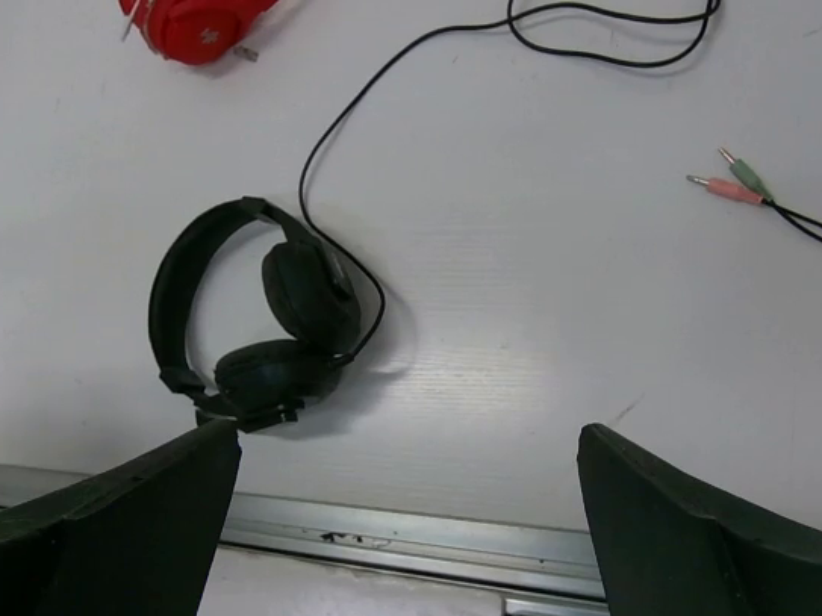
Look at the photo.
Suppose the pink plug gets packed so it sits right over the earcup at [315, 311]. In the photo, does the pink plug move left or right? Answer: left
If the image were rotated by 180 degrees, would the pink plug lie to the right or left of the earcup? Answer: left
